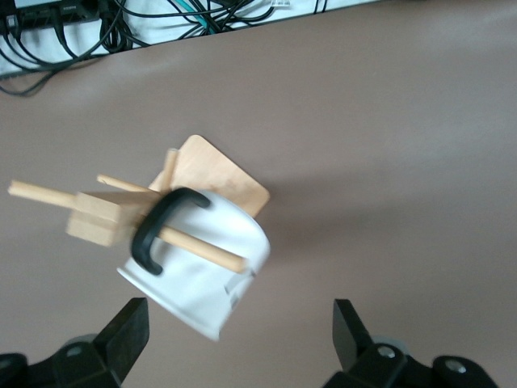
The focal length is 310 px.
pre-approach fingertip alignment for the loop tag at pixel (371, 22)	Not in view.
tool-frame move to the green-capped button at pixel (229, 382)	Not visible.
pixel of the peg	(206, 251)
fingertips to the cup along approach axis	2.1 inches.
